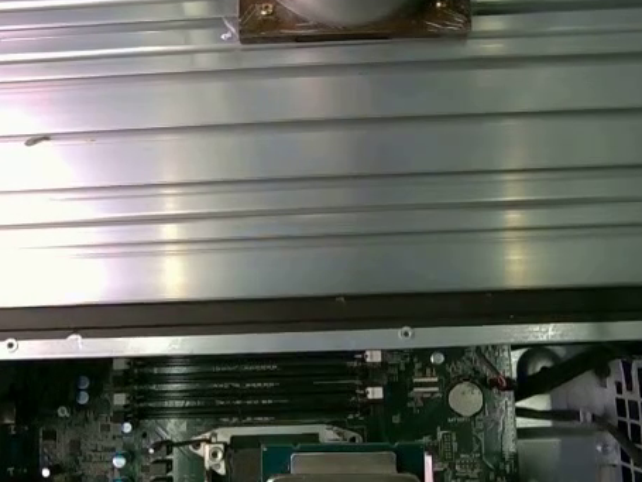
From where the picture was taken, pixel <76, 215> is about 38.0cm away.
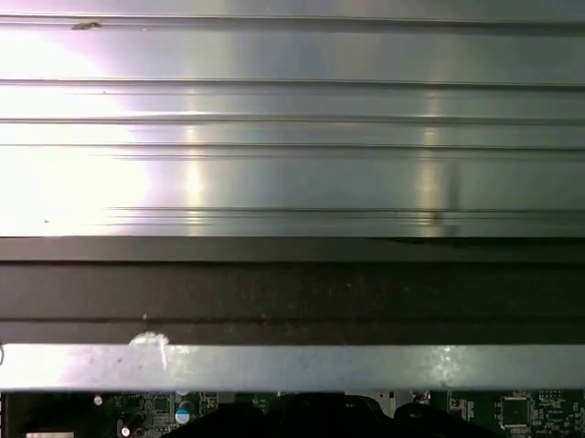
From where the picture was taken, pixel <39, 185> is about 22.1cm away.
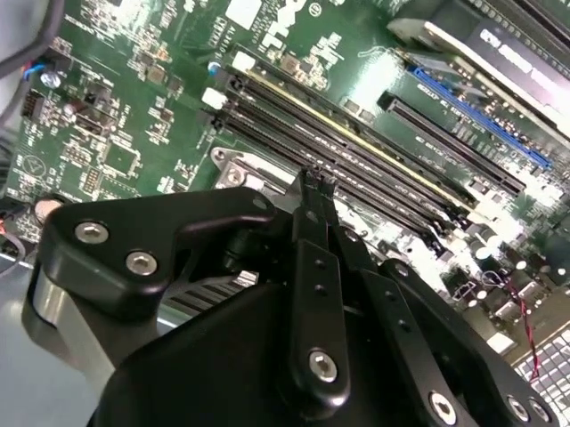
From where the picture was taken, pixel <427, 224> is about 20.2cm away.
